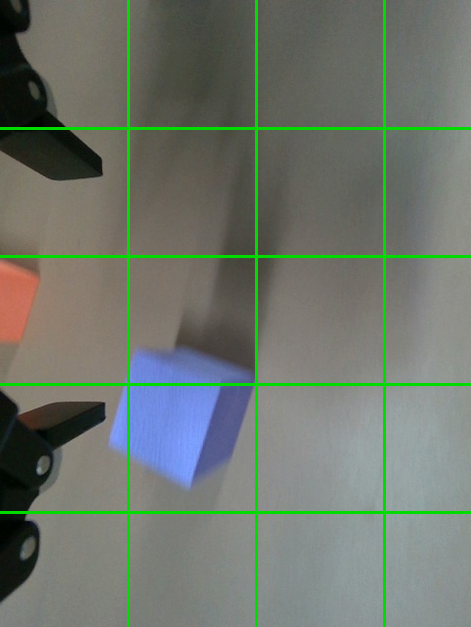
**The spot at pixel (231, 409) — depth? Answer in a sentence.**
The image puts the spot at pixel (231, 409) at a depth of 23.4 centimeters.

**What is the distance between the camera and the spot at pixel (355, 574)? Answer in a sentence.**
Judging by eye, the spot at pixel (355, 574) is 22.6 centimeters from the camera.

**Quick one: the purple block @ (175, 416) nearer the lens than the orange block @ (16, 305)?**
Yep.

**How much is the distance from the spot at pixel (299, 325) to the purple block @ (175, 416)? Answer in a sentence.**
In the real scene, the spot at pixel (299, 325) and the purple block @ (175, 416) are separated by 10.0 centimeters, point to point.

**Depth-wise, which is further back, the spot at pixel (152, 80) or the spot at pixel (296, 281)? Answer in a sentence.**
Ranking the spot at pixel (152, 80) and the spot at pixel (296, 281) by depth, the farther comes out as the spot at pixel (152, 80).

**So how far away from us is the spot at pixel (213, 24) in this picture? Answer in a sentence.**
The range from the camera to the spot at pixel (213, 24) is 30.0 centimeters.

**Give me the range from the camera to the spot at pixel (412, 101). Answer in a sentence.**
The range from the camera to the spot at pixel (412, 101) is 23.7 centimeters.

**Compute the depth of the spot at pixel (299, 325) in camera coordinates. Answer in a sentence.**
Looking through the camera, the spot at pixel (299, 325) is about 25.2 centimeters away.

